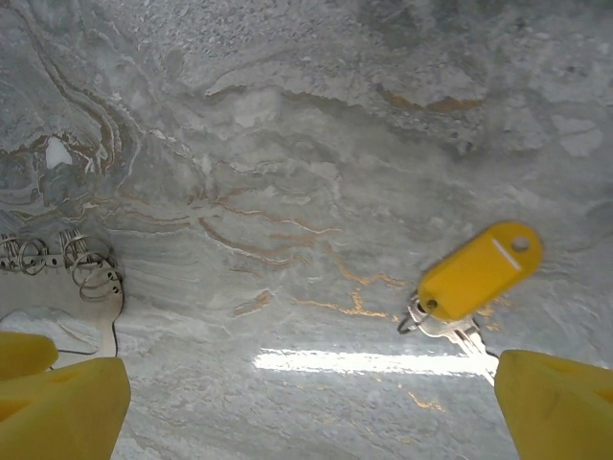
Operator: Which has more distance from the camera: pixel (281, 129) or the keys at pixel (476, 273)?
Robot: pixel (281, 129)
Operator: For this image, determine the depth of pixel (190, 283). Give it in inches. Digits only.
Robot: 7.7
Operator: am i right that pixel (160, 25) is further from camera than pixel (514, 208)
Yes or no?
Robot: Yes
